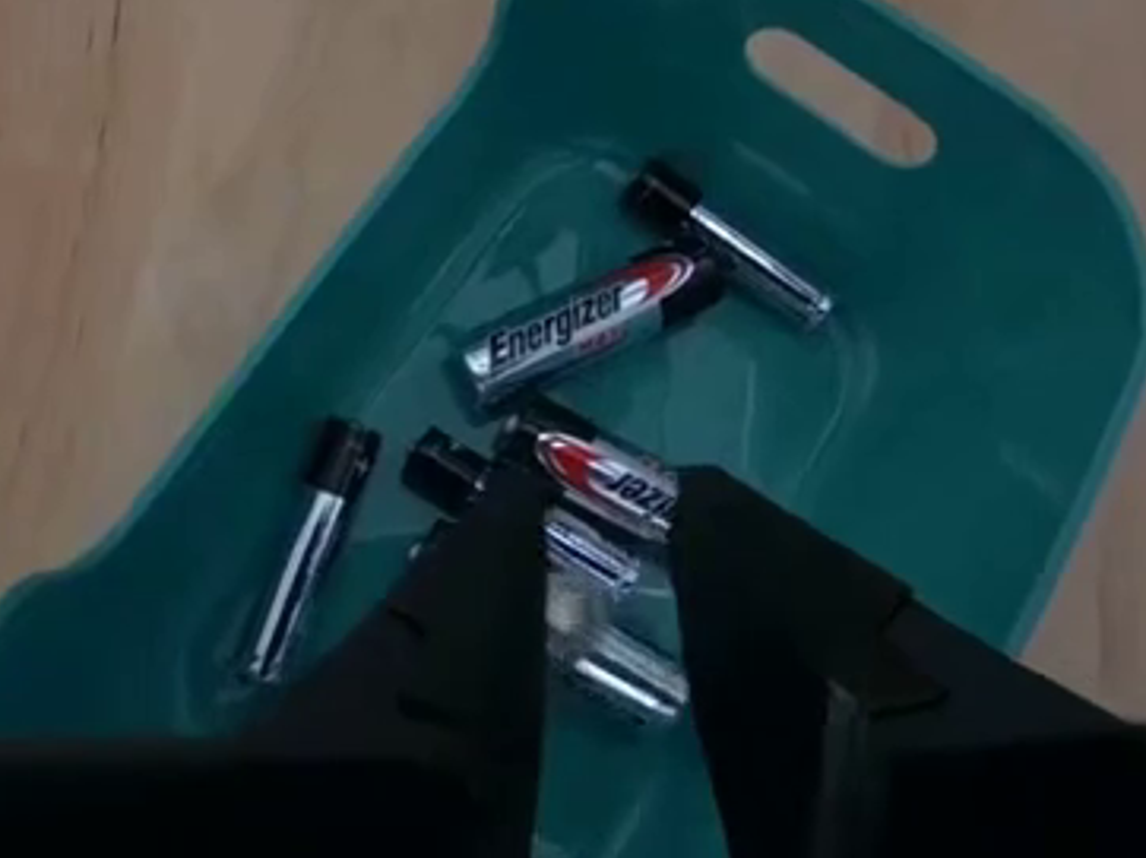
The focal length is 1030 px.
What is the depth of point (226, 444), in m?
0.15
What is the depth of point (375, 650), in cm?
6.8
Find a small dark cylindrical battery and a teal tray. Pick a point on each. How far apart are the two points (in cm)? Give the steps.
Small dark cylindrical battery: at (568, 330), depth ≈ 17.8 cm
Teal tray: at (925, 422), depth ≈ 17.5 cm
Difference across the image ≈ 6.3 cm
Depth difference = 17.8 − 17.5 = 0.3 cm
Total distance = √(difference across the image² + depth difference²) = √(6.3² + 0.3²) = 6.3 cm
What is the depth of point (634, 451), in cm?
18.1
